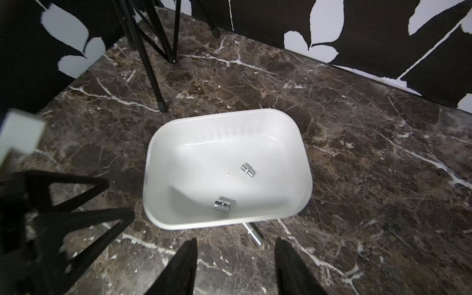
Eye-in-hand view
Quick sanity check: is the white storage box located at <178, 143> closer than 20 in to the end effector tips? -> Yes.
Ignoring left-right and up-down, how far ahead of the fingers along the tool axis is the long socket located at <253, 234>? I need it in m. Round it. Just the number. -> 0.12
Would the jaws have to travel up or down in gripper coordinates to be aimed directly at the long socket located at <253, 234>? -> down
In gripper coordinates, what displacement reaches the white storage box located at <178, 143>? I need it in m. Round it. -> 0.11 to the left, 0.04 down, 0.22 forward
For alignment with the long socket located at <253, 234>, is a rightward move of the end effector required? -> Yes.
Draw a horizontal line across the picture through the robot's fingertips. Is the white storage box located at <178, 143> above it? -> Yes.
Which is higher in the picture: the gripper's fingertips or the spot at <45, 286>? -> The gripper's fingertips.
